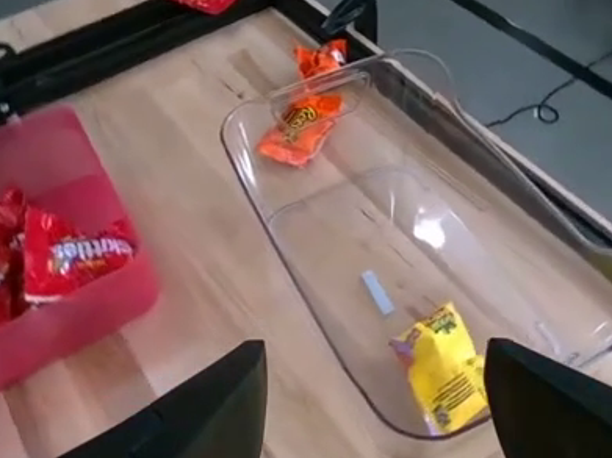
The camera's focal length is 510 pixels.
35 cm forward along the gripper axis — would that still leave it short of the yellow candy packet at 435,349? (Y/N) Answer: N
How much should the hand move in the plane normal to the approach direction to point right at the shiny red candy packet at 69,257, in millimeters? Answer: left 210 mm and down 66 mm
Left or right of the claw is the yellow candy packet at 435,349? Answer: right
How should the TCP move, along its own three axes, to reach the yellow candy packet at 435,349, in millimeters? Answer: right 53 mm, down 105 mm and forward 192 mm
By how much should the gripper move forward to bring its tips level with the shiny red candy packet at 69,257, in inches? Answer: 10.3 in
